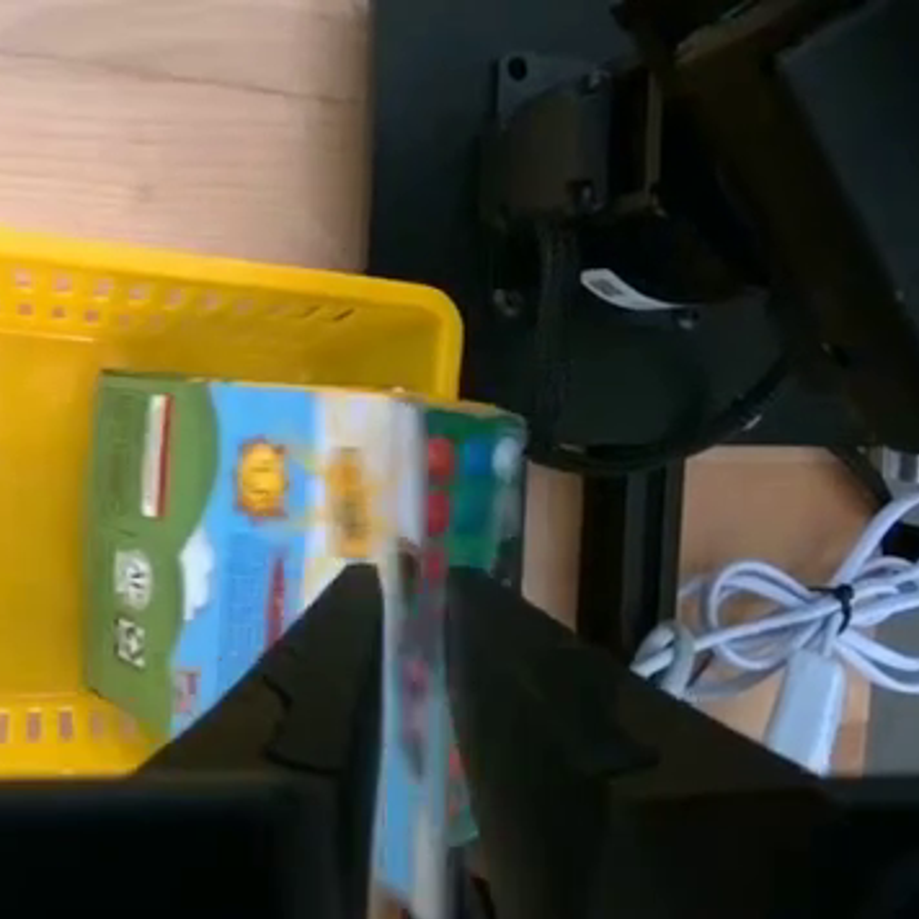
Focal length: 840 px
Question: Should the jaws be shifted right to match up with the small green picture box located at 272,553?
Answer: no

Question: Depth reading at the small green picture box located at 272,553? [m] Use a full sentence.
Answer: The picture puts the small green picture box located at 272,553 at a depth of 0.131 meters.

